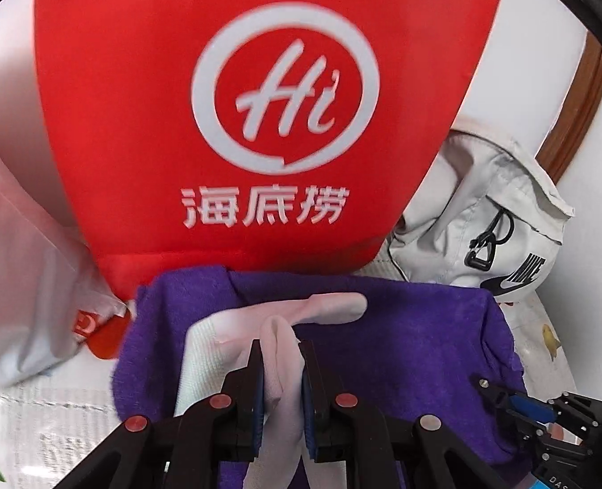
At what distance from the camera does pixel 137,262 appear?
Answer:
~15.5 cm
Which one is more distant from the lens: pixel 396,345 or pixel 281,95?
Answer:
pixel 396,345
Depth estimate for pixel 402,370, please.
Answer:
~20.1 cm
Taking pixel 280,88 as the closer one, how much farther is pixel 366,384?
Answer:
~8.0 cm
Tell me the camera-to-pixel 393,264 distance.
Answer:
~29.0 cm
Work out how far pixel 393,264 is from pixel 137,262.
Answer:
~24.9 cm
